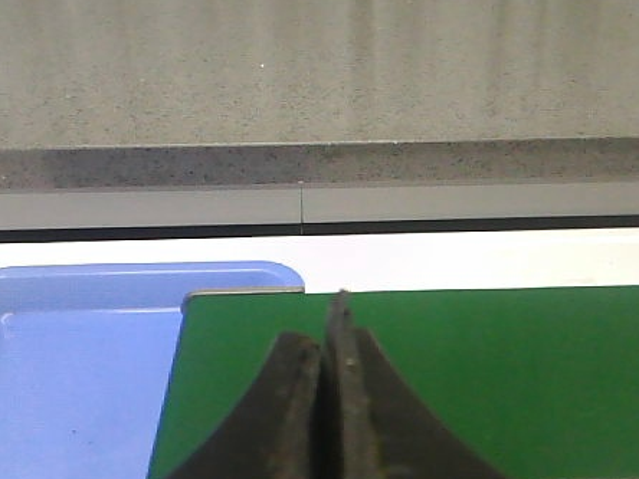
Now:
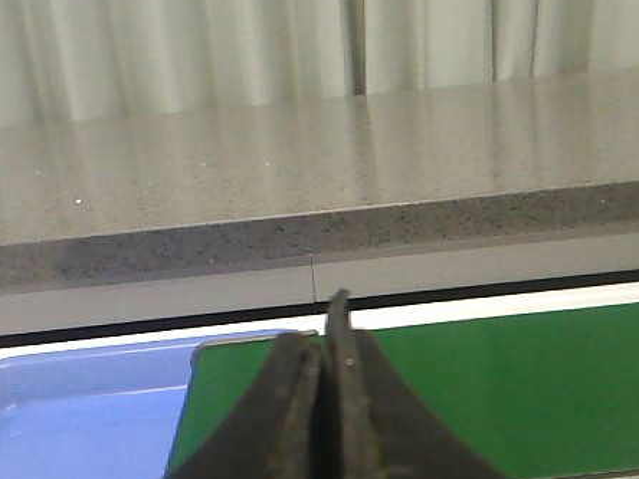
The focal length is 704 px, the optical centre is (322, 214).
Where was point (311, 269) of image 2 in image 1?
[300, 195]
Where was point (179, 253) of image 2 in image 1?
[171, 171]
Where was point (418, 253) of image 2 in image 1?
[407, 188]
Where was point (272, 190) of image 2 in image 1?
[267, 104]
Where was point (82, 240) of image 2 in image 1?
[74, 152]
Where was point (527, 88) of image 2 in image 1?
out of view
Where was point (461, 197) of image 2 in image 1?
[456, 139]
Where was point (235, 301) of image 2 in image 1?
[224, 217]
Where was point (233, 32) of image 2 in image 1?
out of view
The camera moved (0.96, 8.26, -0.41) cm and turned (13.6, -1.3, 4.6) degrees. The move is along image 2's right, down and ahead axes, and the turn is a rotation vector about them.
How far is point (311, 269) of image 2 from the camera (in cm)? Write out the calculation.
Match in image 1: (300, 195)
Lens distortion: small
Without the rotation = (300, 195) rotated by (-13.6, 1.3, -4.6) degrees = (321, 365)
Shift in y = 365 − 269 = 96 px
Pixels from centre = 365 − 214 = 151 px
Depth = (focal length × move down − pixels from centre × move ahead) ÷ shift = (704 × 8.26 − 151 × (-0.41)) ÷ 96 = (5815.04 − (-61.91)) ÷ 96 = 5876.95 ÷ 96 = 61.2 cm
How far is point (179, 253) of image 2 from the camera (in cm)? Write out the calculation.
Match in image 1: (171, 171)
Lens distortion: small
Without the rotation = (171, 171) rotated by (-13.6, 1.3, -4.6) degrees = (189, 351)
Shift in y = 351 − 253 = 98 px
Pixels from centre = 351 − 214 = 137 px
Depth = (focal length × move down − pixels from centre × move ahead) ÷ shift = (704 × 8.26 − 137 × (-0.41)) ÷ 98 = (5815.04 − (-56.17)) ÷ 98 = 5871.21 ÷ 98 = 59.9 cm
